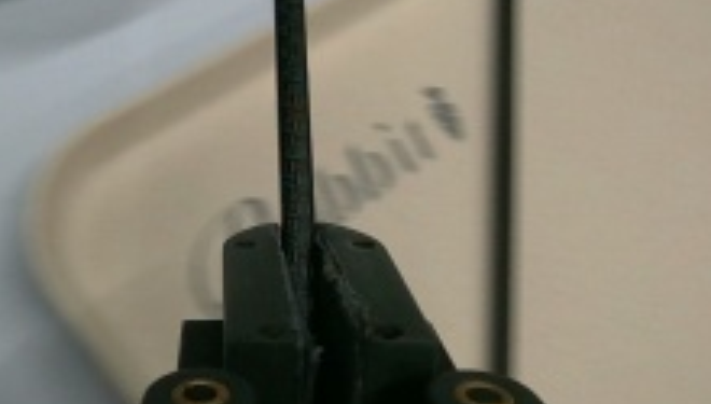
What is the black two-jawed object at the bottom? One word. Gripper
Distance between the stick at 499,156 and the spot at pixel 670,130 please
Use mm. Approx. 63 mm.
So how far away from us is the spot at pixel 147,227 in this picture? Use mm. Approx. 175 mm.
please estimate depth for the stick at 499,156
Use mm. Approx. 220 mm.
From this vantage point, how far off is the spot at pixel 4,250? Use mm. Approx. 163 mm.
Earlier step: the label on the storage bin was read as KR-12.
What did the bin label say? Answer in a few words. KR-12
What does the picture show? A black, two-jawed device is seen close up with a thin dark rod rising from between its jaws, in front of a beige surface with a rounded corner and blurry dark lettering.
